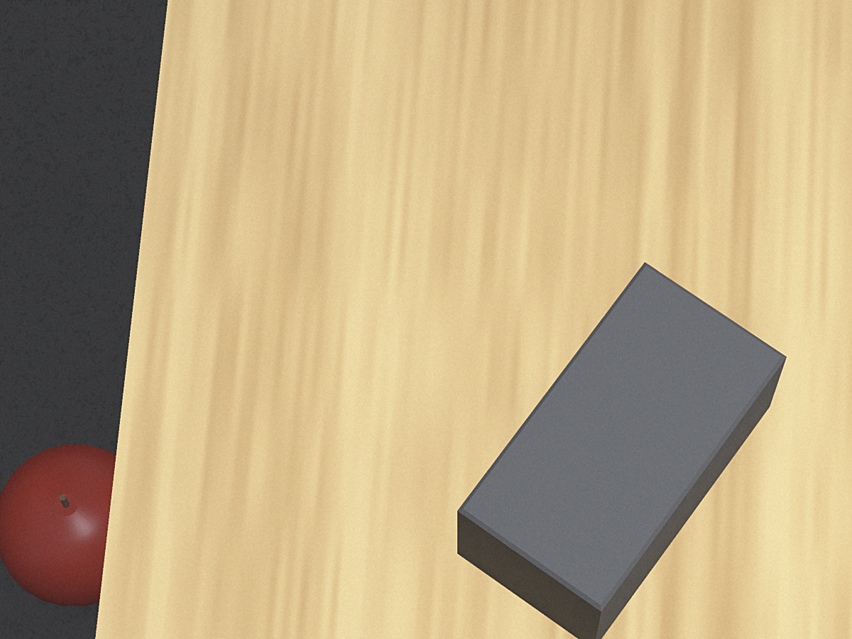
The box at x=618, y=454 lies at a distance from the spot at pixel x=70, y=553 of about 22.4 inches.
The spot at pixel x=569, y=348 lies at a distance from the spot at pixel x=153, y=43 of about 25.8 inches.
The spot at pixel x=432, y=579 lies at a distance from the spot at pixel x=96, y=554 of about 20.9 inches.
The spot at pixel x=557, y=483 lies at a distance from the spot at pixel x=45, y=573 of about 22.6 inches.
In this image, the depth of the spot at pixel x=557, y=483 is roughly 21.6 inches.
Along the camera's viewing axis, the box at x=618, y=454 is 21.6 inches out.
